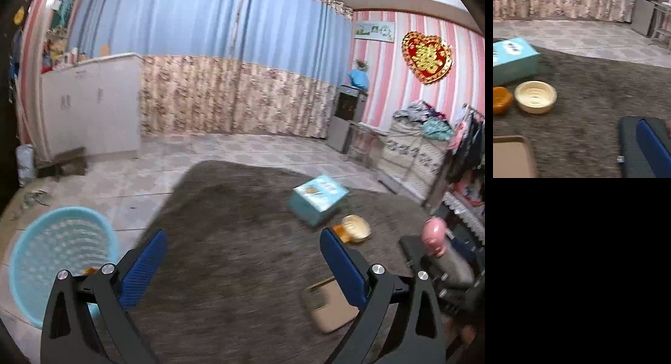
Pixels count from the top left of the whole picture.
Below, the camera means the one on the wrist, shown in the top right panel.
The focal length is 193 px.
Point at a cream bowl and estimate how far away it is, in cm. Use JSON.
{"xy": [536, 97], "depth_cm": 29.6}
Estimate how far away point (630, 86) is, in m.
0.355
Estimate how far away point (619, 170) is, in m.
0.202
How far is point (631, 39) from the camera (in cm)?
232.0
